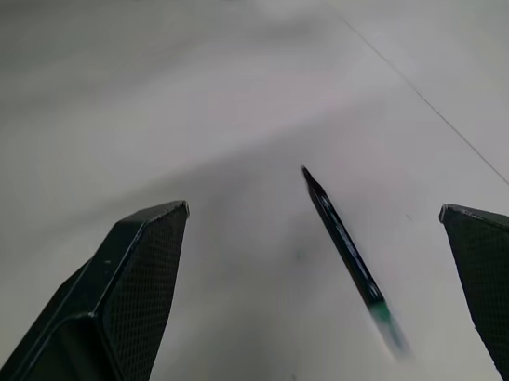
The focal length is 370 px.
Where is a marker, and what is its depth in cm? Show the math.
Pixel: (363, 279)
Opposite edges: (303, 166), (403, 354)
Apparent size = √((403 - 303)² + (354 - 166)²) = 213 px
Actual size ≈ 13.6 cm
Distance from the camera = focal length · actual size / apparent size = 370 · 13.6 / 213 = 23.6 cm
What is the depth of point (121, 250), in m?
0.068
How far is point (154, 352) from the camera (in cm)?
7.8
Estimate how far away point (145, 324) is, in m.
0.072
